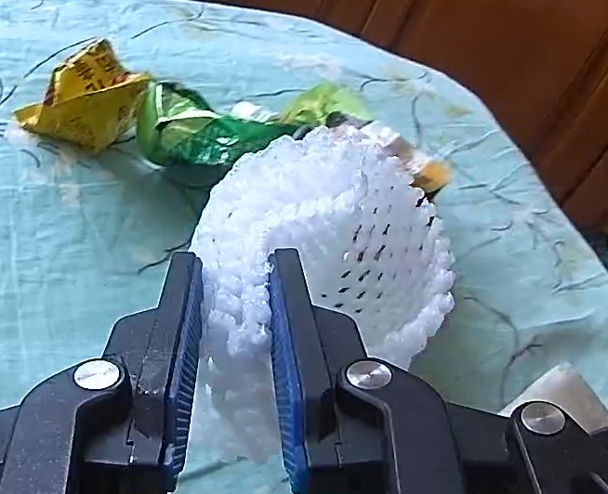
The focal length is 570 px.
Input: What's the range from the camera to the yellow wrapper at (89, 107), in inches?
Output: 10.1
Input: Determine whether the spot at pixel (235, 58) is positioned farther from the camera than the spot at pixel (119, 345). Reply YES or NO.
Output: YES
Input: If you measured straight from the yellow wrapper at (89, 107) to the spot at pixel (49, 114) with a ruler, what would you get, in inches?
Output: 0.8
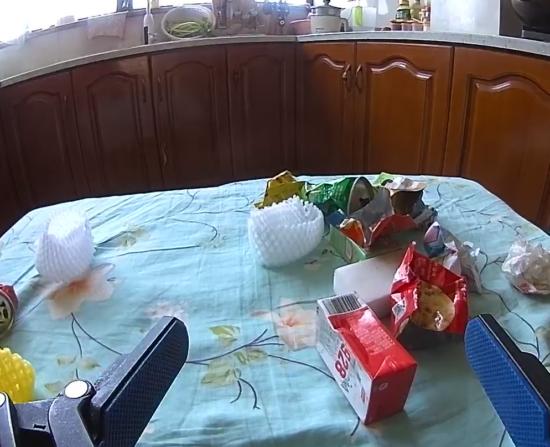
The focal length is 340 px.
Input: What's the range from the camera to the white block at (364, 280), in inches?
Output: 10.9
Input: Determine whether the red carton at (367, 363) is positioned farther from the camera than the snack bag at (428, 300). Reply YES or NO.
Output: NO
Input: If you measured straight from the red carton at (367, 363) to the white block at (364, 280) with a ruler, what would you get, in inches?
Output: 4.2
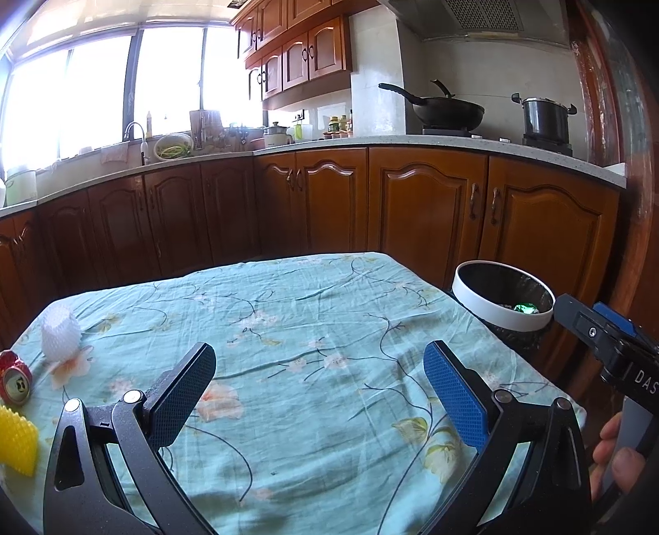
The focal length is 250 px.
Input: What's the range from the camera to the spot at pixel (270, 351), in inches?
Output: 11.1
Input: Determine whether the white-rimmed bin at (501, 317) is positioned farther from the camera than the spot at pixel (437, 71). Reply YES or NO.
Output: NO
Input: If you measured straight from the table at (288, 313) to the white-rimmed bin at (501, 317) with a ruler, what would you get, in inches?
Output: 12.0
